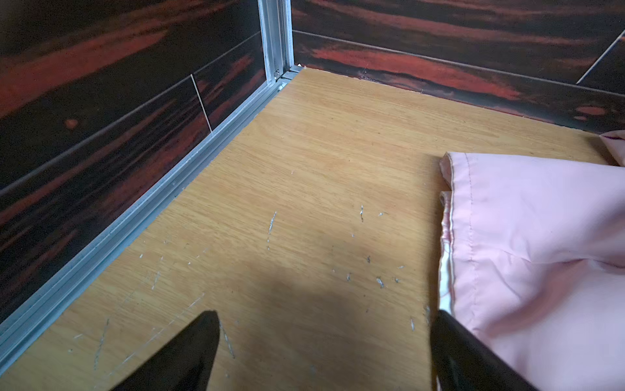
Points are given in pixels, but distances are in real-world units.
### Checking: how far is the point at <388, 24> from the point at <439, 57>?
About 9.2 cm.

### which of the point at <515, 164> and the point at <388, 24> does the camera see from farther away
The point at <388, 24>, I'd say.

### Find the distance between the point at <485, 202> and the camera.
19.4 cm or so.

### Nearer to camera: the point at <454, 184>, or the point at <192, 49>?
Looks like the point at <454, 184>.

### depth of the point at <267, 238>
Maybe 19.1 cm.

### The point at <439, 57> is less than 20 cm from camera, true? Write 1 for yes and 0 for no.
0

### What's the distance between the point at <515, 164> and the point at <454, 184>?
I'd say 5.5 cm.

